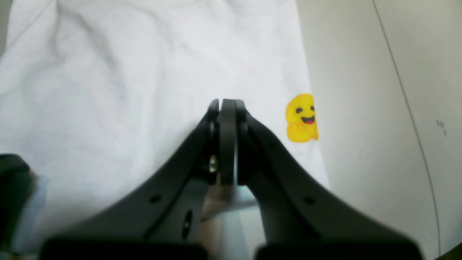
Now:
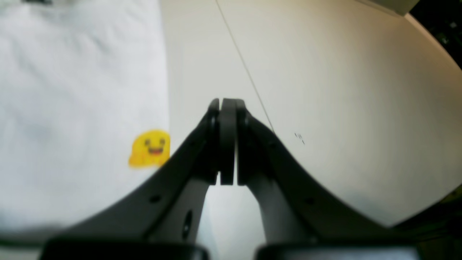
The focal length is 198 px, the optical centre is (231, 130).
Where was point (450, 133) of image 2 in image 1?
out of view
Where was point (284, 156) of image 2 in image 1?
on the gripper
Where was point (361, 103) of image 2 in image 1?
out of view
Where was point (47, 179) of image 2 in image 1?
hidden
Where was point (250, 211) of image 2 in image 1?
[370, 207]
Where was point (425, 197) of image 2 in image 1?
out of view
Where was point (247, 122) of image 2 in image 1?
on the gripper
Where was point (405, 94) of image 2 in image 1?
out of view
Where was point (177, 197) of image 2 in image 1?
on the gripper
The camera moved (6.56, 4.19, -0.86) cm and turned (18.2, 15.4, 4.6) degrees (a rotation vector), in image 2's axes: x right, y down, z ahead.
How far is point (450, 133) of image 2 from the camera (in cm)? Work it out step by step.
In image 1: out of view, so can't triangulate
Depth ~ 42.5 cm
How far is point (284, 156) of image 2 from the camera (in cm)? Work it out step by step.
In image 1: it moves with the camera, so can't triangulate
Depth ~ 7.5 cm
